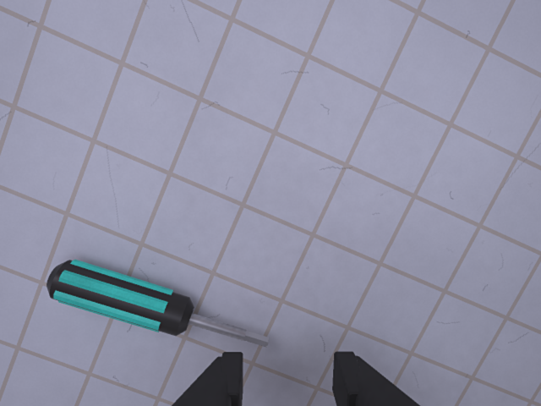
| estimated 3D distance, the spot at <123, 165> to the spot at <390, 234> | 0.112 metres |
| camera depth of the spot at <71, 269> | 0.137 metres |
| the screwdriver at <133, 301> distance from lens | 0.136 metres |
